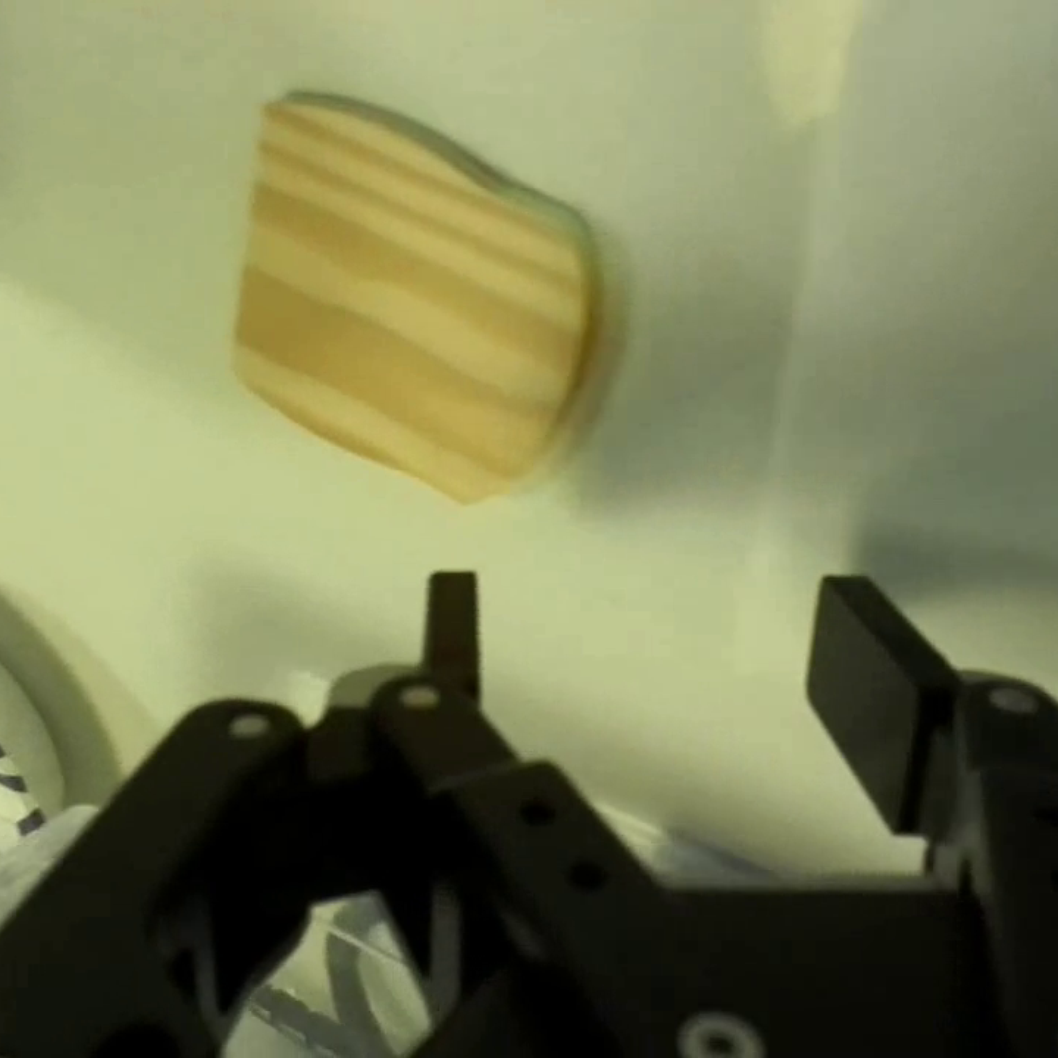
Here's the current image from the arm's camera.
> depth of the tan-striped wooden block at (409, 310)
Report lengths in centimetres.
About 20.0 cm.
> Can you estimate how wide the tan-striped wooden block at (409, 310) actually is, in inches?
About 2.9 in.
